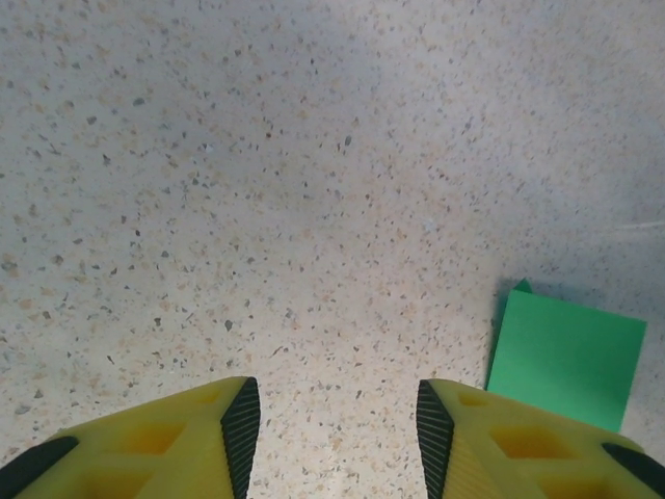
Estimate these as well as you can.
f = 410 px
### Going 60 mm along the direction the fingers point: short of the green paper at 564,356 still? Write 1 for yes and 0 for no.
1

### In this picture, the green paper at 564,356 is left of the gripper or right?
Right.

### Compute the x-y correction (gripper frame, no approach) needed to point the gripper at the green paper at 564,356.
Right: 128 mm, then down: 84 mm.

